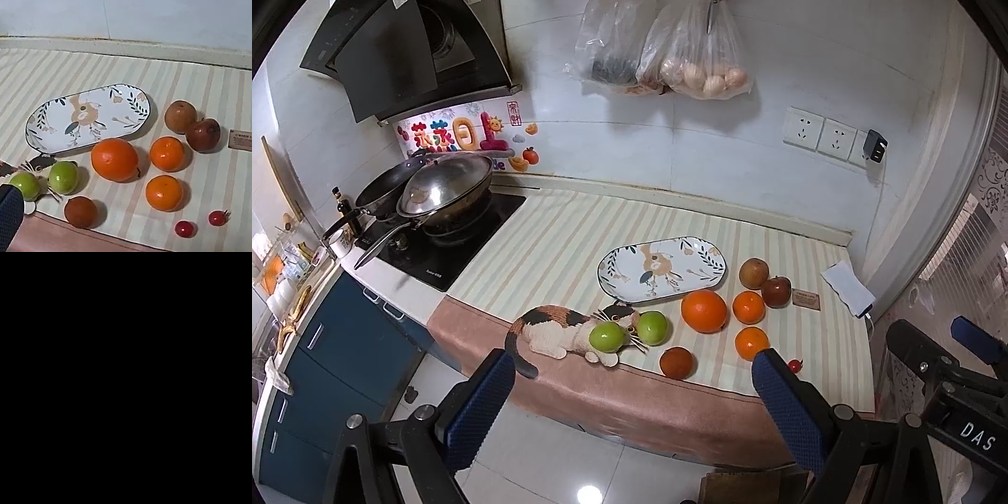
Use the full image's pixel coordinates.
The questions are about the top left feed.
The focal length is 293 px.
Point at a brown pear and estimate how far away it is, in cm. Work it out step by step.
Position in the image: (181, 117)
Edge pixels: (167, 128), (191, 105)
Size in pixels = √((191 - 167)² + (128 - 105)²) = 33 px
Actual size ≈ 6.5 cm
Depth = focal length × actual size / size in pixels = 293 × 6.5 / 33 = 57.7 cm
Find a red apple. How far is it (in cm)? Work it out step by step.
Position in the image: (202, 134)
Edge pixels: (189, 146), (219, 126)
Size in pixels = √((219 - 189)² + (146 - 126)²) = 36 px
Actual size ≈ 6.9 cm
Depth = focal length × actual size / size in pixels = 293 × 6.9 / 36 = 56.2 cm
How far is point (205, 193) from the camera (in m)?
0.499
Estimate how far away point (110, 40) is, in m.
0.798
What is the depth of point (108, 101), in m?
0.679
